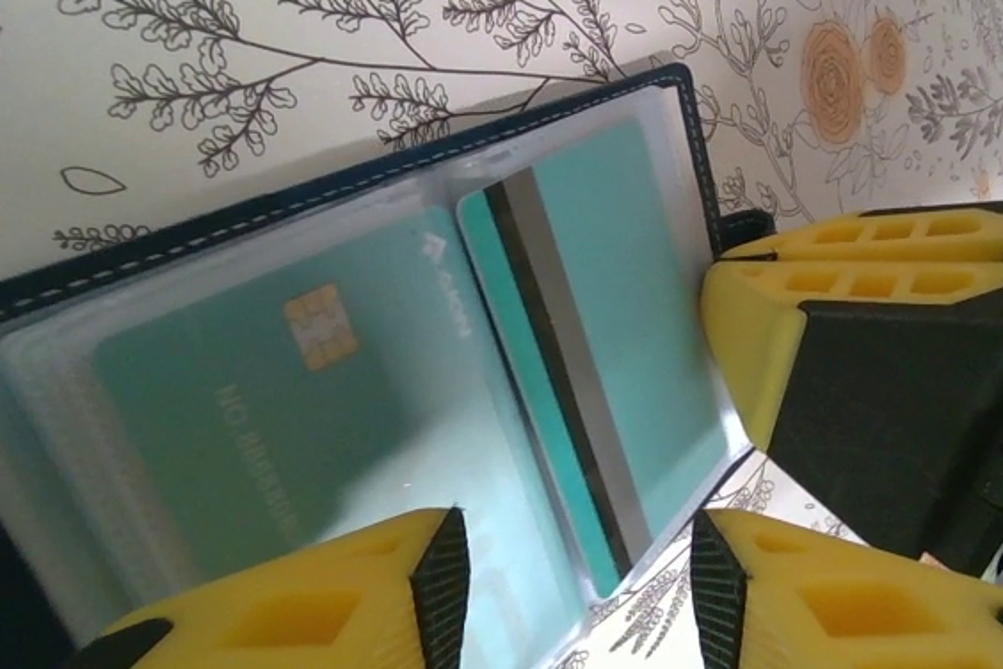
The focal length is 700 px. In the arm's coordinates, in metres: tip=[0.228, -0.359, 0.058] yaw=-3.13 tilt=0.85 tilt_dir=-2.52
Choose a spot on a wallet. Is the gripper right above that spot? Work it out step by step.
Wallet: at (450, 321)
Spot straight below the gripper: (445, 485)
Error right in the picture ≈ 0.001 m
Error up in the picture ≈ 0.028 m
Picture right, in the arm's axes = (cos(yaw), sin(yaw)) = (cos(-3.13), sin(-3.13)) = (-1.000, -0.012)
Picture up, in the arm's axes = (-sin(yaw), cos(yaw)) = (0.012, -1.000)
Move = error right × picture right + error up × picture up = 0.001 × (-1.000, -0.012) + 0.028 × (0.012, -1.000) = (-0.001, -0.028) m
Goal = tip + move = (0.228, -0.359) + (-0.001, -0.028) = (0.227, -0.387) m
Distance to move = √((-0.001)² + (-0.028)²) = 0.028 m
Lined up (within 0.02 m)? 0.028 ≥ 0.02, so no
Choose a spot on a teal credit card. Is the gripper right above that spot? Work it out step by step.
Teal credit card: at (324, 399)
Spot straight below the gripper: (445, 485)
Error right in the picture ≈ -0.021 m
Error up in the picture ≈ 0.017 m
Picture right, in the arm's axes = (cos(yaw), sin(yaw)) = (cos(-3.13), sin(-3.13)) = (-1.000, -0.012)
Picture up, in the arm's axes = (-sin(yaw), cos(yaw)) = (0.012, -1.000)
Move = error right × picture right + error up × picture up = -0.021 × (-1.000, -0.012) + 0.017 × (0.012, -1.000) = (0.021, -0.017) m
Goal = tip + move = (0.228, -0.359) + (0.021, -0.017) = (0.249, -0.376) m
Distance to move = √(0.021² + (-0.017)²) = 0.027 m
Lined up (within 0.02 m)? 0.027 ≥ 0.02, so no
